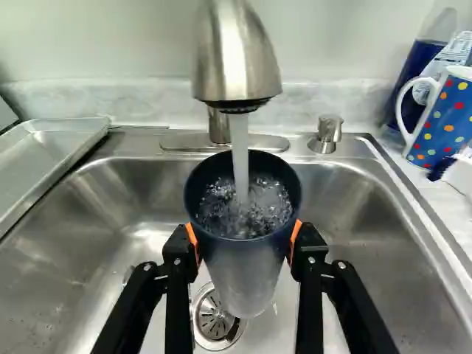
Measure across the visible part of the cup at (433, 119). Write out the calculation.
Physical size: about 13.5 cm
Opposite edges: (433, 79), (433, 166)
Size in the image = 166 - 79 = 87 px
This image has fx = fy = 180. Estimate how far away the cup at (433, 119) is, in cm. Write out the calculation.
Distance = focal length * physical size / size in the image = 180 * 13.5 / 87 = 27.9 cm
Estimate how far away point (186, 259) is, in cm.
12.4
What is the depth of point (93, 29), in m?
0.318
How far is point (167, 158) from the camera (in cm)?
33.7
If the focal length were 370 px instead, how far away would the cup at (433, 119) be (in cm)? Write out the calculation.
Distance = focal length * physical size / size in the image = 370 * 13.5 / 87 = 57.4 cm
